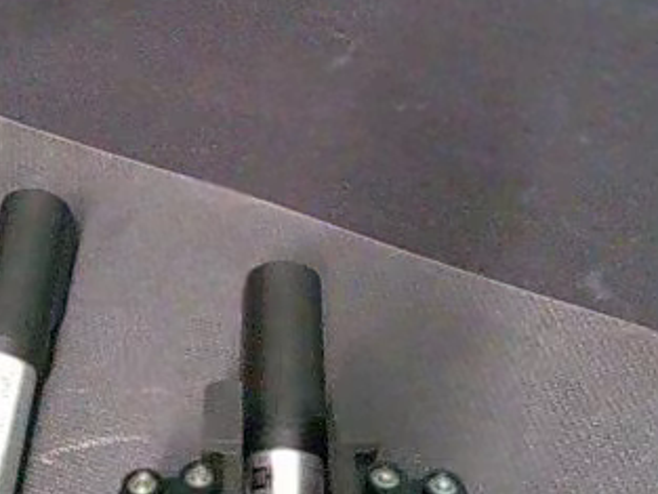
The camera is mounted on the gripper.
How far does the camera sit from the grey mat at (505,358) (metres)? It's 0.214 metres away.
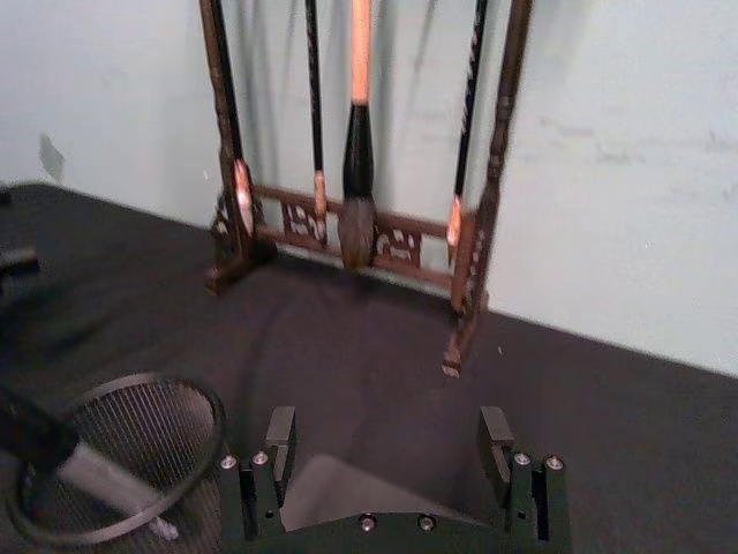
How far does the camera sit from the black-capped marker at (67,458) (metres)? It's 0.197 metres away.
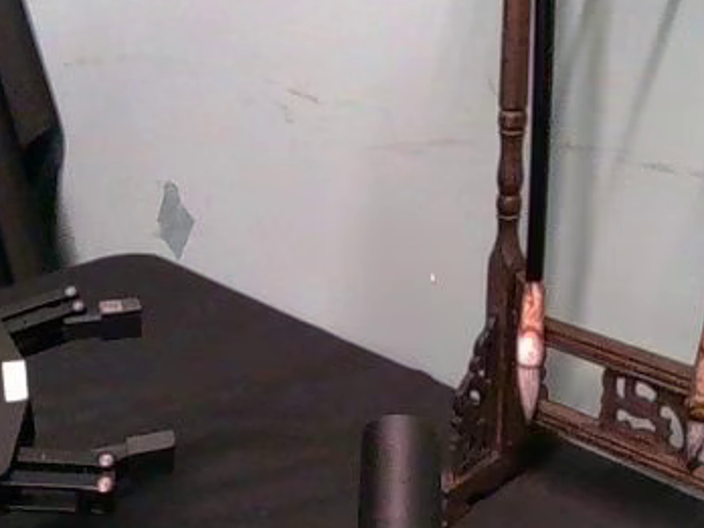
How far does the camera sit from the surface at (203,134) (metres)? It's 0.686 metres away.
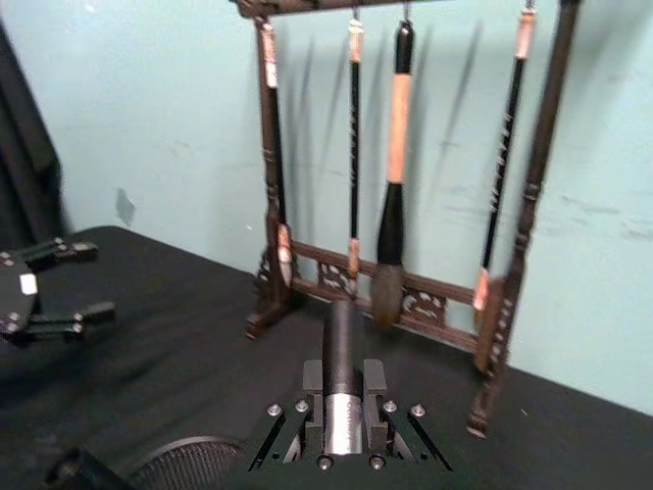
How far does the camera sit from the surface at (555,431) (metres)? It's 0.334 metres away.
